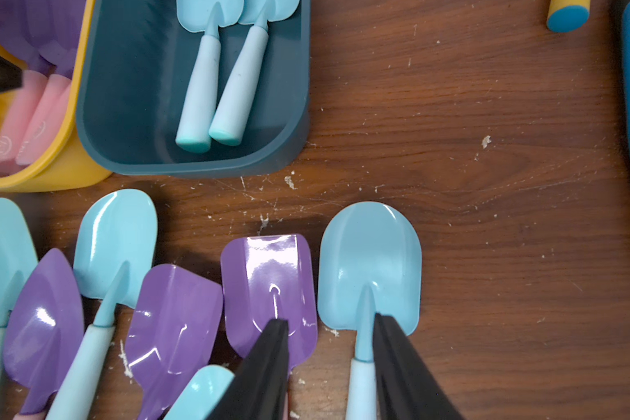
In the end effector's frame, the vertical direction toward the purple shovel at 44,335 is down.
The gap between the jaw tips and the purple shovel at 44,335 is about 10.8 inches.
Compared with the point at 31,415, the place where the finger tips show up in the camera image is higher.
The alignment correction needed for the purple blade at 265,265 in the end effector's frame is 1.8 inches to the left and 2.4 inches down.
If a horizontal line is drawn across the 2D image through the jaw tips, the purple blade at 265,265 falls above it.
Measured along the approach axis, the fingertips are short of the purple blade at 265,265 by 3.8 inches.
